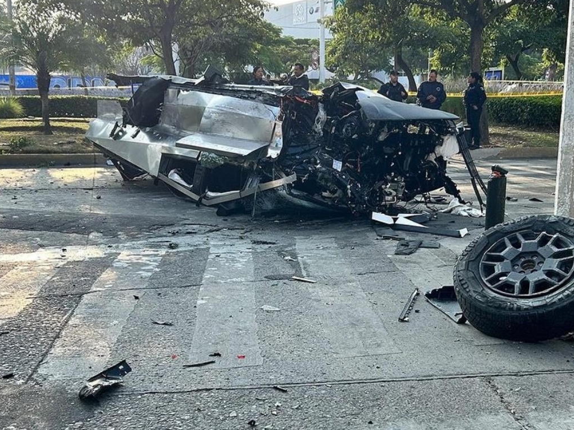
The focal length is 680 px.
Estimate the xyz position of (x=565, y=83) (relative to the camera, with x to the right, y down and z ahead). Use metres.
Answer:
(2.38, -1.12, 5.67)

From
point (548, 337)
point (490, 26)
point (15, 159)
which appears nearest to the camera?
point (548, 337)

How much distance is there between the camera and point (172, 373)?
4087 mm

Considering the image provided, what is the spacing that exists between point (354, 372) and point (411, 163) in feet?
17.9

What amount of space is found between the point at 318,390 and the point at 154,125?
7.68 meters

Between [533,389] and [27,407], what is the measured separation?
275 cm

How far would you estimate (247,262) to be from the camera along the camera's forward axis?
22.2 ft

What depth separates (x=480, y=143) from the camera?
1770 centimetres

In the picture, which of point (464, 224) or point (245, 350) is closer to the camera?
point (245, 350)

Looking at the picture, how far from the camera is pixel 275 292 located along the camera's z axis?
570 cm

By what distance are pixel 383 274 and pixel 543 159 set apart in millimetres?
11842

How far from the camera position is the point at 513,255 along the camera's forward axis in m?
4.83

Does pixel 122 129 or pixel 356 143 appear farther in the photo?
pixel 122 129

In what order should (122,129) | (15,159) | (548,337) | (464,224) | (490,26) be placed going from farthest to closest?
(490,26) > (15,159) > (122,129) > (464,224) > (548,337)

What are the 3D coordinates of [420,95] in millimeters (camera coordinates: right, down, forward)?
(3055, -2746, 15406)

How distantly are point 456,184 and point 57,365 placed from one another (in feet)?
26.0

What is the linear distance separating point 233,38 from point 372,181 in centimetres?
1359

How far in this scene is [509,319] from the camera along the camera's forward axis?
4334 mm

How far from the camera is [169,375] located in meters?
4.06

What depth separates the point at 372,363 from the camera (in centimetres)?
418

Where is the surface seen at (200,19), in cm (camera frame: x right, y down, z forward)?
(-246, -558, 1956)

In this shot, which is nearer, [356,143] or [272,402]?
[272,402]

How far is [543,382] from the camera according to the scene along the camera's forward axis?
12.6ft
